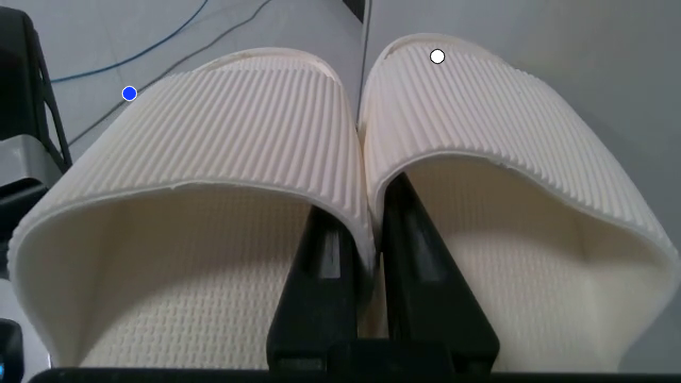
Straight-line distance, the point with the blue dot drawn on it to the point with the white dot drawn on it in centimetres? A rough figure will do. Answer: Approx. 96 centimeters.
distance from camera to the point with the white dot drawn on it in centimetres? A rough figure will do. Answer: Approx. 16 centimeters.
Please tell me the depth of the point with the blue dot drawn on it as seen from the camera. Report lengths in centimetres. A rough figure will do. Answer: Approx. 90 centimeters.
